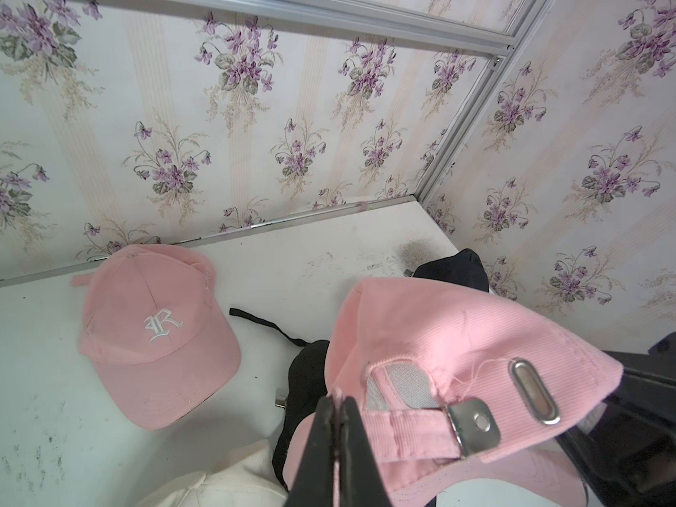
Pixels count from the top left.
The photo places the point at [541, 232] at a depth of 66 cm.
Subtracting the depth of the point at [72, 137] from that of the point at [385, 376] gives -25 cm.
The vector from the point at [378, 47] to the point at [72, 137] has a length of 48 cm.
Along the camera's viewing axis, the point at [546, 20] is 56 cm out.
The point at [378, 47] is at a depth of 50 cm.
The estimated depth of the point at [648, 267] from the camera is 53 cm.
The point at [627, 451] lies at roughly 13 cm from the camera.
